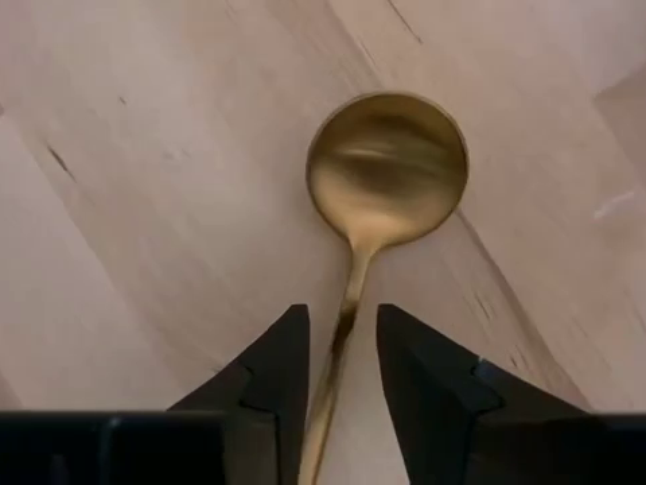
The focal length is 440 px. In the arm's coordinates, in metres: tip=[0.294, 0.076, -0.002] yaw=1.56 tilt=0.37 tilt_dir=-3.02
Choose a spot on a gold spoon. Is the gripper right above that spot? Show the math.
Gold spoon: pixel (381, 175)
Where the gripper would land: (348, 314)
Offset right in the image ≈ 0.008 m
Offset up in the image ≈ 0.035 m
Image right, in the arm's axes = (cos(yaw), sin(yaw)) = (cos(1.56), sin(1.56)) = (0.011, 1.000)
Image up, in the arm's axes = (-sin(yaw), cos(yaw)) = (-1.000, 0.011)
Move = offset right × image right + offset up × image up = 0.008 × (0.011, 1.000) + 0.035 × (-1.000, 0.011) = (-0.035, 0.008) m
Goal = tip + move = (0.294, 0.076) + (-0.035, 0.008) = (0.259, 0.084) m
Length of the move = √((-0.035)² + 0.008²) = 0.036 m
Lined up (within 0.02 m)? 0.036 ≥ 0.02, so no
